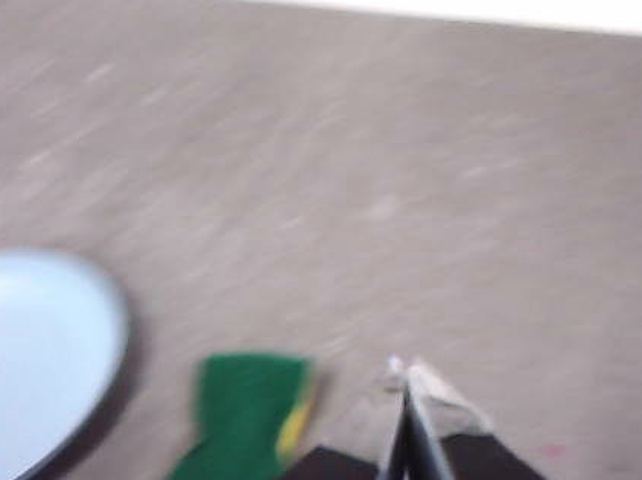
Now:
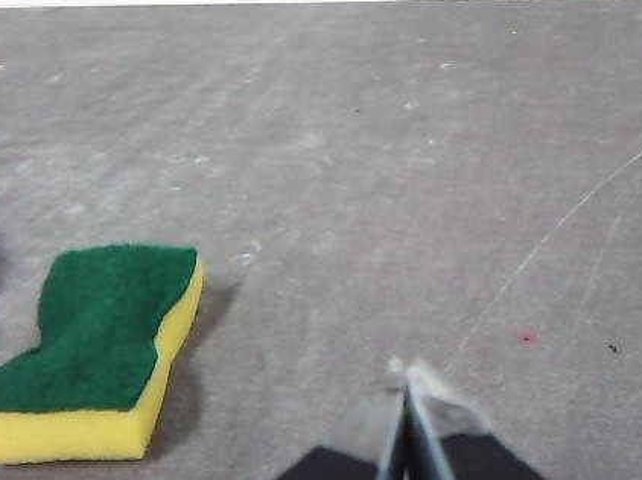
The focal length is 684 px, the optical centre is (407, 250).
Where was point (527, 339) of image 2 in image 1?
[555, 452]
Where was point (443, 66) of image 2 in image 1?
[504, 120]
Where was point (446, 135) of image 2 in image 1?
[503, 216]
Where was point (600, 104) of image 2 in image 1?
[640, 191]
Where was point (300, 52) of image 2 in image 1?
[373, 86]
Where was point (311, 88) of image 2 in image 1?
[384, 139]
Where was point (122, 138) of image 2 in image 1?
[225, 187]
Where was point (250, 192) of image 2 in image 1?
[338, 266]
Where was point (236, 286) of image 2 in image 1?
[333, 372]
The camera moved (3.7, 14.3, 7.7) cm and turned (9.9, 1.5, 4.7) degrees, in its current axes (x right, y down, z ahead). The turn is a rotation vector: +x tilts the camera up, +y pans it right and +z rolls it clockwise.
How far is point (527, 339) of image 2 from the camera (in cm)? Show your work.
Match in image 1: (555, 452)
Lens distortion: small
With the camera's turn undone = (555, 452) rotated by (-9.9, -1.5, -4.7) degrees = (568, 574)
Shift in y = 574 - 339 = 235 px
Pixels from centre = 574 - 250 = 324 px
Depth = (focal length * move down - pixels from centre * move ahead) / shift = (684 * 14.3 - 324 * 7.7) / 235 = (9781.2 - 2494.8) / 235 = 7286.4 / 235 = 31.0 cm
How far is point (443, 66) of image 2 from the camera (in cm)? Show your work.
Match in image 1: (504, 120)
Lens distortion: small
With the camera's turn undone = (504, 120) rotated by (-9.9, -1.5, -4.7) degrees = (478, 233)
Shift in y = 233 - 66 = 167 px
Pixels from centre = 233 - 250 = -17 px
Depth = (focal length * move down - pixels from centre * move ahead) / shift = (684 * 14.3 - (-17) * 7.7) / 167 = (9781.2 - (-130.9)) / 167 = 9912.1 / 167 = 59.4 cm
